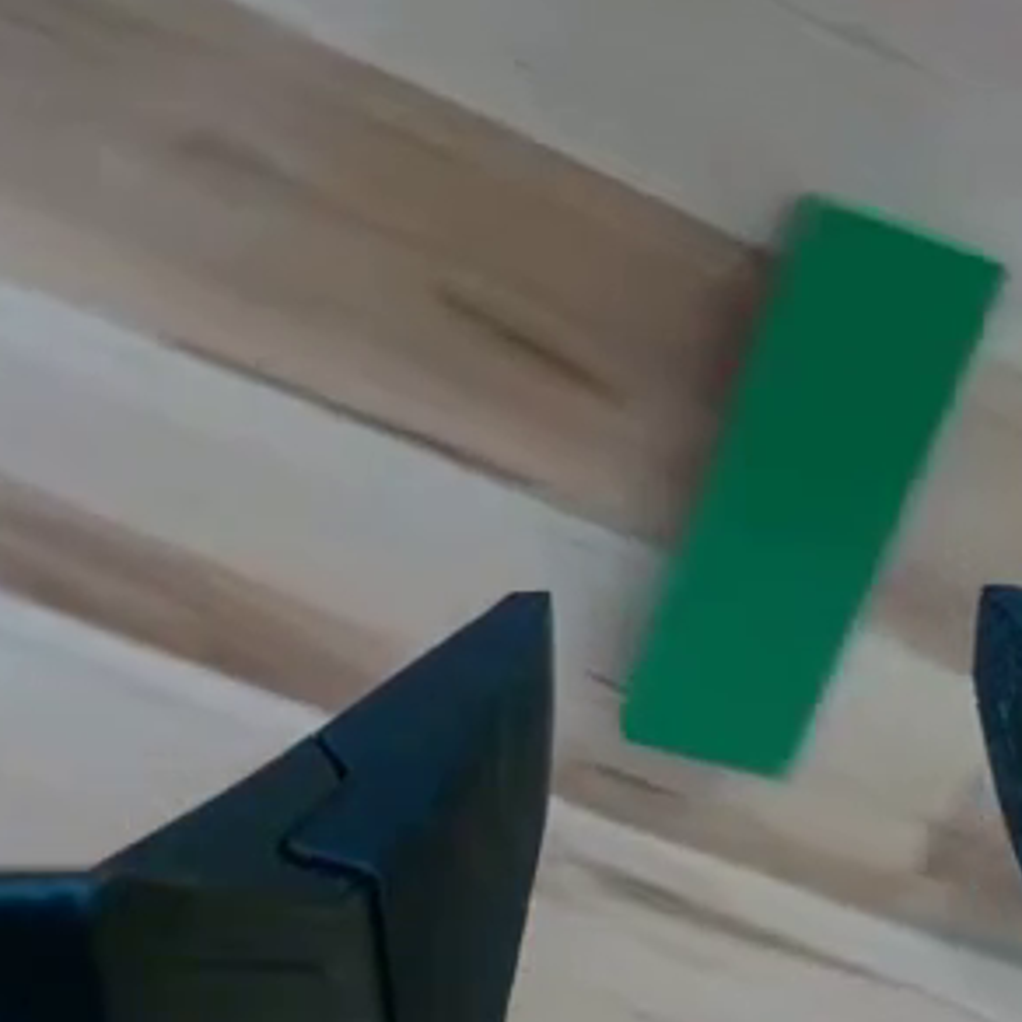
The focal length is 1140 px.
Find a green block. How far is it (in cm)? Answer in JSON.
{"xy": [806, 484], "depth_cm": 14.8}
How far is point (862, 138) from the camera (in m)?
0.145
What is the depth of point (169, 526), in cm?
16.0
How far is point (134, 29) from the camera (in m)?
0.139
